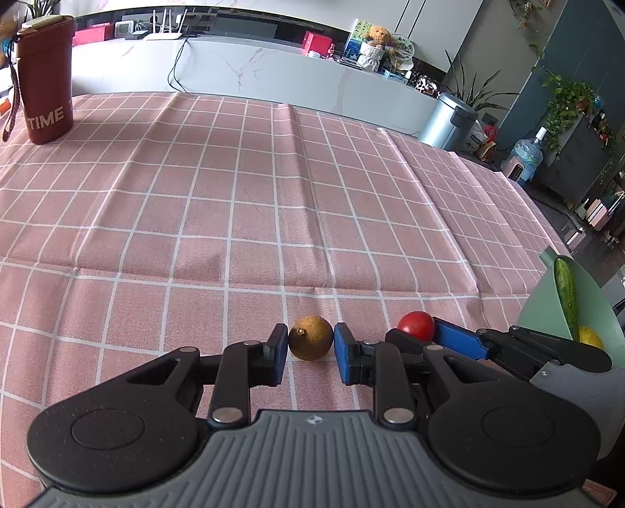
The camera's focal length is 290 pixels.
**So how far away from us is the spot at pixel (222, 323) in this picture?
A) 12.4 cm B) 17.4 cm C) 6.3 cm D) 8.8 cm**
B)

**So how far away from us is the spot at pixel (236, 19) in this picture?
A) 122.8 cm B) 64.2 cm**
A)

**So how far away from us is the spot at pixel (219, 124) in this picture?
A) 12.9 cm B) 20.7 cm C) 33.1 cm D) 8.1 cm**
C)

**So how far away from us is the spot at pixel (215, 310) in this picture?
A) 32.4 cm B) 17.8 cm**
B)

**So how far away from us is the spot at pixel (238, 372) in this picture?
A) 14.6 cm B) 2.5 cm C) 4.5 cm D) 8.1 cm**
D)

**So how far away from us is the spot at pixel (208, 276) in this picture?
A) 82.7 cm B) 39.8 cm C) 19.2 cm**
C)

